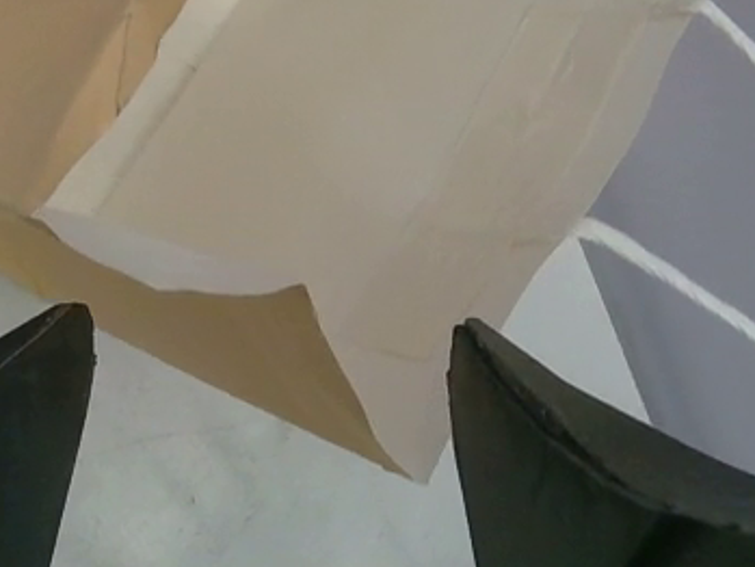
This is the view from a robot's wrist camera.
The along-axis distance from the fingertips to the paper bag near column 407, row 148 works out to 4.1 in.
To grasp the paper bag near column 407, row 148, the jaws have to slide right.
